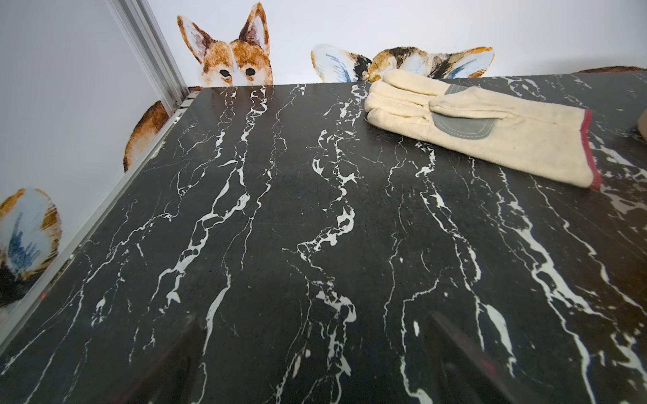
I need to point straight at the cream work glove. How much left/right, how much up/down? Right: 23.2 cm, up: 3.3 cm
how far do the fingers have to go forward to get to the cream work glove 18.8 cm
